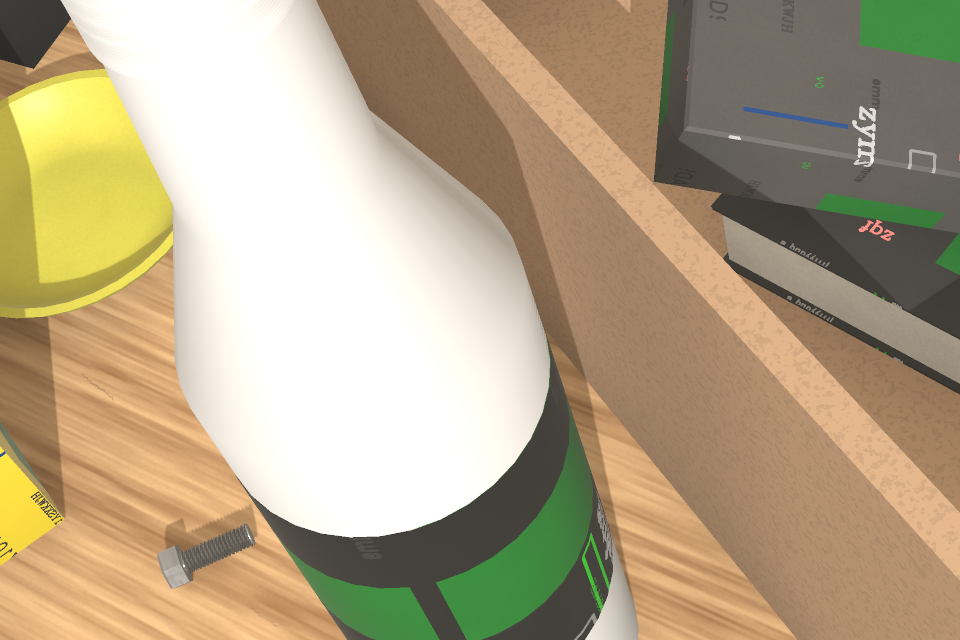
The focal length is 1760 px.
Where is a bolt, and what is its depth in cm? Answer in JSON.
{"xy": [202, 555], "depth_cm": 42.4}
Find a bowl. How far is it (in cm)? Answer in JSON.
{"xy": [74, 197], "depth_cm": 50.0}
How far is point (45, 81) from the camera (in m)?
0.511
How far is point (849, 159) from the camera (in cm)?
37.3
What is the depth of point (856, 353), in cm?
42.1
